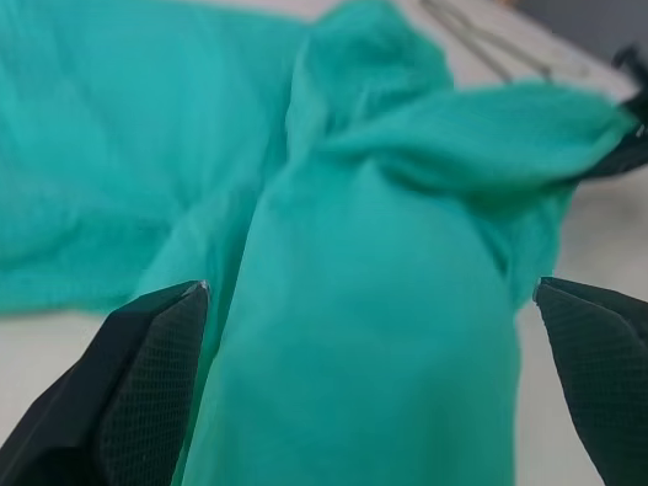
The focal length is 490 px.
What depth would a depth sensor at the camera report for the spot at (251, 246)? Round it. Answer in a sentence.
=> From the viewpoint of this photo, the spot at (251, 246) is 16 cm away.
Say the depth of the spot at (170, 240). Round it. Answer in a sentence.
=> The spot at (170, 240) sits 17 cm from the camera.
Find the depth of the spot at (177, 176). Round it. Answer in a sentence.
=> Seen from the camera, the spot at (177, 176) lies at a depth of 21 cm.
